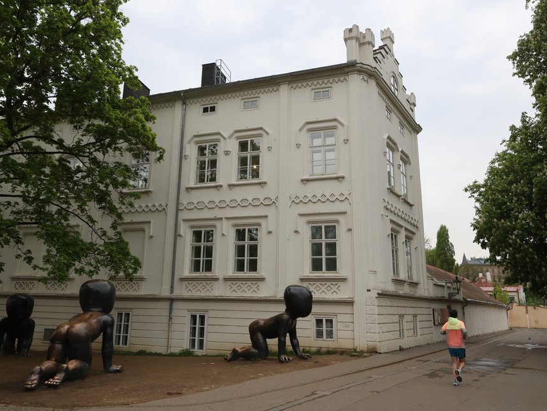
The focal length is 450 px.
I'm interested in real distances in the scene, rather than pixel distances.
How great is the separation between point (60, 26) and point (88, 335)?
893 centimetres

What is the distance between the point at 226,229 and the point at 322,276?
427cm

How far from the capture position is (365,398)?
791 centimetres

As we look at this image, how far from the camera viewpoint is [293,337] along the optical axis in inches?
503

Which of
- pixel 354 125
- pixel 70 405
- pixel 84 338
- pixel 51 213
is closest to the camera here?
pixel 70 405

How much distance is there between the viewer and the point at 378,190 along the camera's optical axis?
16980 mm

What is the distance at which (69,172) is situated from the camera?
14370 mm

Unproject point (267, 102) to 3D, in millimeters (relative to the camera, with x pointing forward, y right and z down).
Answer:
(18516, -237, -4237)

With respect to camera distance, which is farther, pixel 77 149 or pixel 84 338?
pixel 77 149

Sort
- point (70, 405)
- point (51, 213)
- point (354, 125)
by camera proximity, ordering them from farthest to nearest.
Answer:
point (354, 125) → point (51, 213) → point (70, 405)

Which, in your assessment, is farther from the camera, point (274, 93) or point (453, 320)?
point (274, 93)

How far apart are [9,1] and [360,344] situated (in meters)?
14.5

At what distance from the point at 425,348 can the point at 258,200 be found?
28.7 feet

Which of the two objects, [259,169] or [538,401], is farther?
[259,169]

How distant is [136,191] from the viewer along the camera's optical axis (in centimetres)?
1921

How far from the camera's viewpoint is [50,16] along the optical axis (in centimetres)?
1275

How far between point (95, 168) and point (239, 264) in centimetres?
626

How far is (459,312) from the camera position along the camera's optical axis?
26.5m

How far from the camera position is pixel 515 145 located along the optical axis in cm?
1938

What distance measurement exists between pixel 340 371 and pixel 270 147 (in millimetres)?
9519

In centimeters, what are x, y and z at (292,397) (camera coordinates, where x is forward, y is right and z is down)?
(790, 33, 336)

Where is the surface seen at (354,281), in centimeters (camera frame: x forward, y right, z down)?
(1550, 278, 260)

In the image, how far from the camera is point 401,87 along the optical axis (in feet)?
72.7
